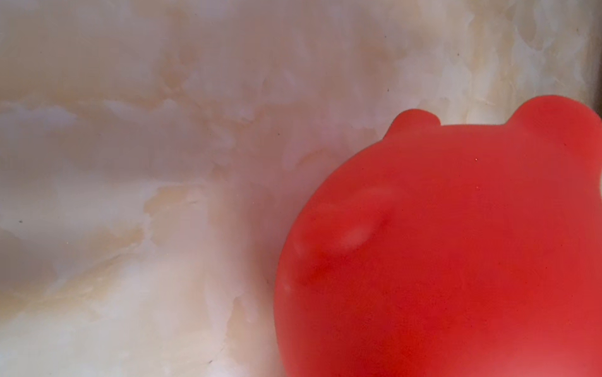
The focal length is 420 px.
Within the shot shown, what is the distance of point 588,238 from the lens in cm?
10.2

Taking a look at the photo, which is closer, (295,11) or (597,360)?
(597,360)

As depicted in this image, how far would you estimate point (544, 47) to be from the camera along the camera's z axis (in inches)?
11.04

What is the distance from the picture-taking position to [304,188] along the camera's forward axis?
164mm

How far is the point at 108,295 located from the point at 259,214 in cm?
5.4

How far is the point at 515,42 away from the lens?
0.257 meters

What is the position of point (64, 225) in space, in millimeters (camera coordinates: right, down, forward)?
(-62, 10, 116)

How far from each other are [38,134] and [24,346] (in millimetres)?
51

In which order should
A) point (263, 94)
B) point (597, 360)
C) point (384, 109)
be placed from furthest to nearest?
point (384, 109), point (263, 94), point (597, 360)

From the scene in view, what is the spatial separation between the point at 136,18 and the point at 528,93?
24.0 cm

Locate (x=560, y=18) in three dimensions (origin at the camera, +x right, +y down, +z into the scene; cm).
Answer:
(17.7, -10.7, 29.2)

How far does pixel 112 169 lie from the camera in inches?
4.84

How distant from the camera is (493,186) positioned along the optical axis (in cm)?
10.2

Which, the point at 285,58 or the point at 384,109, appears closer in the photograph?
the point at 285,58

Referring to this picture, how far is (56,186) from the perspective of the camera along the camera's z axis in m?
0.115

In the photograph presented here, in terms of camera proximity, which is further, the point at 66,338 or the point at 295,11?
the point at 295,11

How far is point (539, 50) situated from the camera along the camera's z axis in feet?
0.905

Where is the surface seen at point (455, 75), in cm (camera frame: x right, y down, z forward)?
(8.0, -5.3, 22.1)

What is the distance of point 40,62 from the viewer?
11.3 centimetres

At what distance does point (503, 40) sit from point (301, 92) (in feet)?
0.496

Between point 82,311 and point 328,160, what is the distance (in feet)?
0.323

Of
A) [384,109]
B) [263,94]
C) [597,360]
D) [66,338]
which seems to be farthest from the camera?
[384,109]

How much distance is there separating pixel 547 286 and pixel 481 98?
0.540ft
